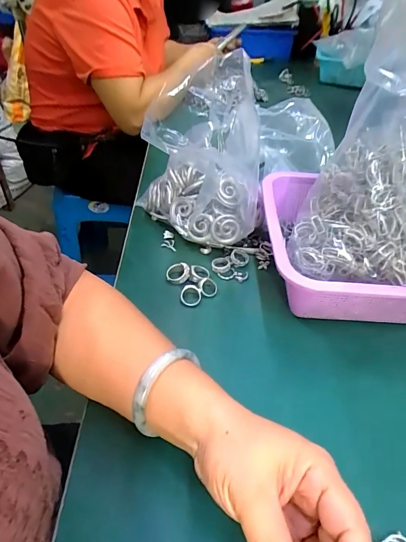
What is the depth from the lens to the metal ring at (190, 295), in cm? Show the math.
Edges: (190, 284), (190, 307)
Physical span parallel to the image plane ≈ 2.6 cm
Span in the image = 307 − 284 = 23 px
Focal length ≈ 360 px
Depth = focal length × physical span ÷ span in the image = 360 × 2.6 ÷ 23 = 40.7 cm
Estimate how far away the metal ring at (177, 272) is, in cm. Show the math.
Edges: (166, 273), (190, 273)
Physical span parallel to the image plane ≈ 2.9 cm
Span in the image = 190 − 166 = 24 px
Depth = focal length × physical span ÷ span in the image = 360 × 2.9 ÷ 24 = 43.5 cm
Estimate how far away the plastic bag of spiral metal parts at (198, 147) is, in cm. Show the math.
Edges: (215, 56), (215, 246)
Physical span parallel to the image plane ≈ 23.5 cm
Span in the image = 246 − 56 = 190 px
Depth = focal length × physical span ÷ span in the image = 360 × 23.5 ÷ 190 = 44.5 cm
